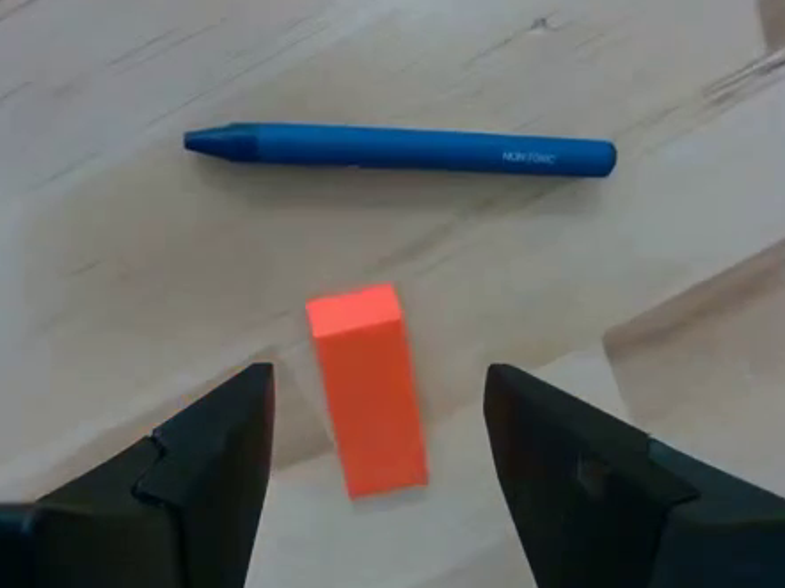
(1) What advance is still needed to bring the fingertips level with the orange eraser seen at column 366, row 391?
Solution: 0.9 in
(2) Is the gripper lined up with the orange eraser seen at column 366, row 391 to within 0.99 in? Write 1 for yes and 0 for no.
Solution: 1
